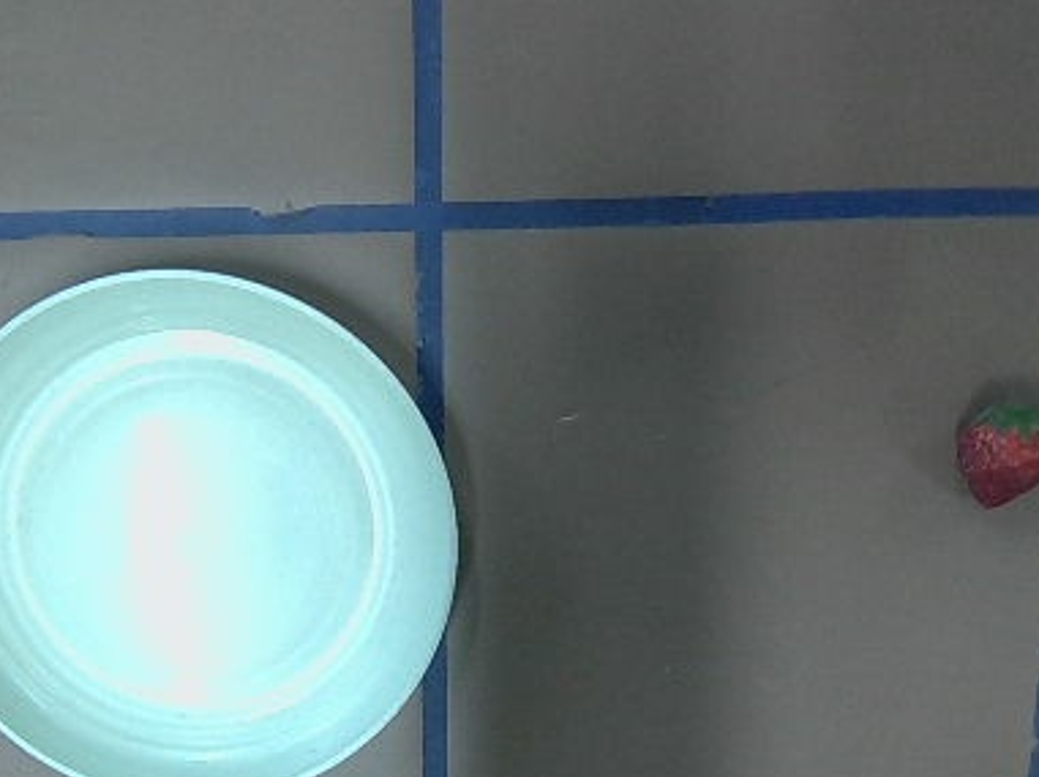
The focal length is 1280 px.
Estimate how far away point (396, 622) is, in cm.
47.4
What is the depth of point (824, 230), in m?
0.451
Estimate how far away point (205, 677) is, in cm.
48.5
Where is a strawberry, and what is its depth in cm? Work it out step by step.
Location: (1010, 440)
Edges: (985, 410), (1027, 493)
Size in the image = √((1027 - 985)² + (493 - 410)²) = 93 px
Actual size ≈ 3.2 cm
Distance from the camera = focal length · actual size / size in the image = 1280 · 3.2 / 93 = 44.0 cm
